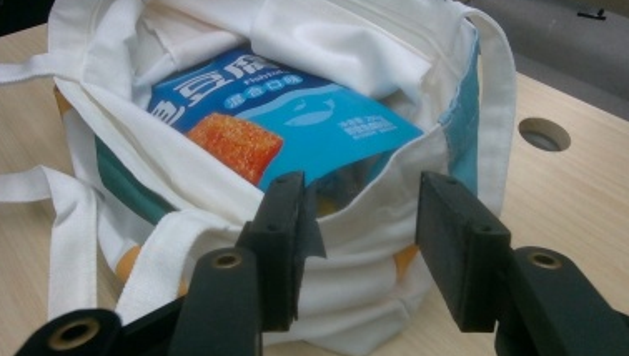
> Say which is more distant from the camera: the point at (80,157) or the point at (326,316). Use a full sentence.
As for the point at (80,157) and the point at (326,316), the farther away is the point at (80,157).
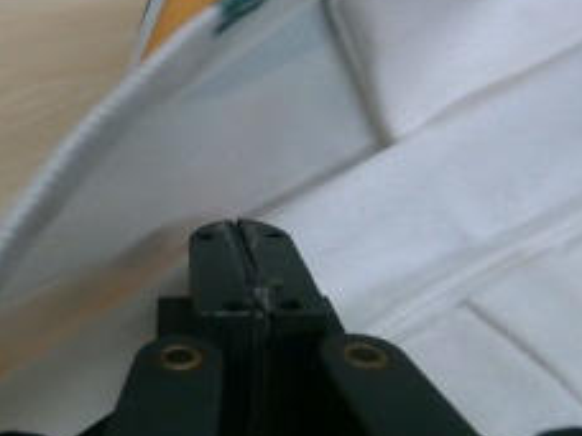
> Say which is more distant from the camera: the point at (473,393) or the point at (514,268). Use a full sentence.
As for the point at (473,393) and the point at (514,268), the farther away is the point at (514,268).
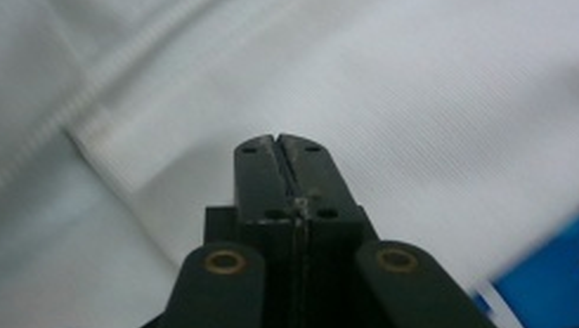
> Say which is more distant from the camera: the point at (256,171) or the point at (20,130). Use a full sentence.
As for the point at (256,171) and the point at (20,130), the farther away is the point at (20,130).
